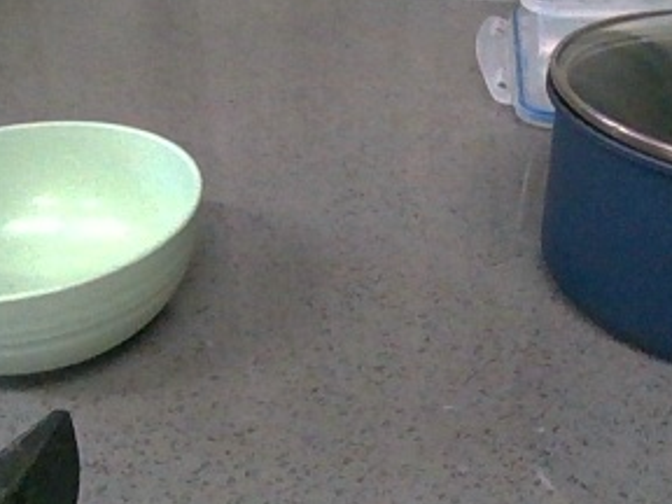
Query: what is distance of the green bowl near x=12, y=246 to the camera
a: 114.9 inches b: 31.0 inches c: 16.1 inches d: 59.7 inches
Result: c
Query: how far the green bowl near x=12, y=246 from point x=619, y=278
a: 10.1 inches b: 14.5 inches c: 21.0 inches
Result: a
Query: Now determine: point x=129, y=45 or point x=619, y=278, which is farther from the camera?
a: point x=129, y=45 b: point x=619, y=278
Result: a
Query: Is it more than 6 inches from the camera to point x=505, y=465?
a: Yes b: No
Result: a
